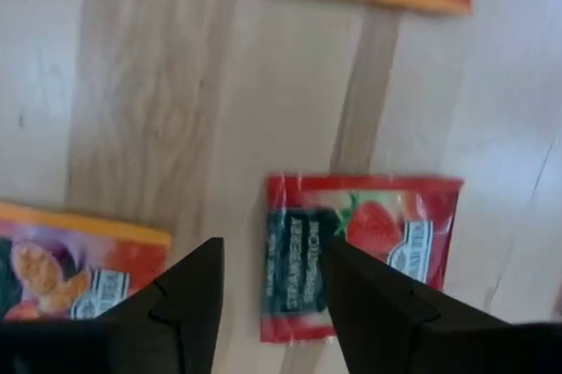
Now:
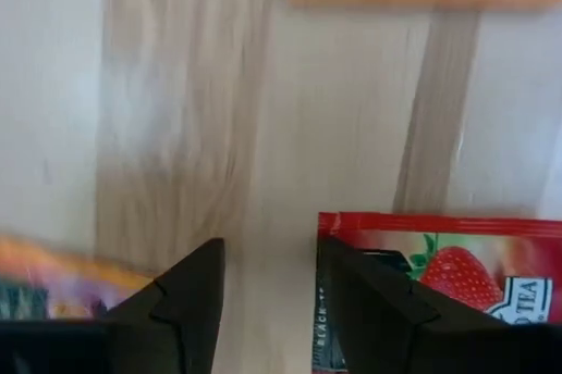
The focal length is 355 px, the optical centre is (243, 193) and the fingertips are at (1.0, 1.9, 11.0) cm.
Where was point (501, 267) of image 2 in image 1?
[401, 215]
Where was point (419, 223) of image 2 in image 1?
[346, 184]
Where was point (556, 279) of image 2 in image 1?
[435, 221]
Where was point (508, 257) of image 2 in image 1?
[405, 206]
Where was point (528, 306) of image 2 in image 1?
[419, 242]
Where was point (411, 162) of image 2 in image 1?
[344, 133]
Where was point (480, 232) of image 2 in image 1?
[389, 189]
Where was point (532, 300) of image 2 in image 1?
[421, 237]
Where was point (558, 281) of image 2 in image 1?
[436, 222]
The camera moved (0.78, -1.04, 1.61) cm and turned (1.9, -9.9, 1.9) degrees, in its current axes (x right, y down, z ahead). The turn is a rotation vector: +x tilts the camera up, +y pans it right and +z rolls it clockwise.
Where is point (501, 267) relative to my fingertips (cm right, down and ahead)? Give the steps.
Same point in image 1: (401, 215)
Lens distortion: small
Corrected for the turn = (401, 215) rotated by (-1.9, 9.9, -1.9) degrees = (483, 223)
Shift in y = 223 - 267 = -44 px
Pixels from centre = 223 - 193 = 30 px
Depth = (focal length × move down - pixels from centre × move ahead) / shift = (355 × (-1.04) - 30 × 1.61) / (-44) = (-369.2 - 48.3) / (-44) = -417.5 / (-44) = 9.5 cm
Right of the camera = (x - centre x) × depth / focal length = (501 - 243) × 9.5 / 355 = 6.9 cm
Down from the camera = (y - centre y) × depth / focal length = (267 - 193) × 9.5 / 355 = 2.0 cm
Offset = (right, down, depth) - fingertips = (6.9, 2.0, 9.5) - (1.0, 1.9, 11.0) = (5.9, 0.1, -1.5) cm
Between the fingers? no
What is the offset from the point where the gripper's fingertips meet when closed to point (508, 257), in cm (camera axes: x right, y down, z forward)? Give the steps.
Same point in image 1: (405, 206)
Lens distortion: small
Corrected for the turn = (405, 206) rotated by (-1.9, 9.9, -1.9) degrees = (487, 213)
Shift in y = 213 - 257 = -44 px
Pixels from centre = 213 - 193 = 20 px
Depth = (focal length × move down - pixels from centre × move ahead) / shift = (355 × (-1.04) - 20 × 1.61) / (-44) = (-369.2 - 32.2) / (-44) = -401.4 / (-44) = 9.1 cm
Right of the camera = (x - centre x) × depth / focal length = (508 - 243) × 9.1 / 355 = 6.8 cm
Down from the camera = (y - centre y) × depth / focal length = (257 - 193) × 9.1 / 355 = 1.6 cm
Offset = (right, down, depth) - fingertips = (6.8, 1.6, 9.1) - (1.0, 1.9, 11.0) = (5.8, -0.3, -1.9) cm
Between the fingers? no
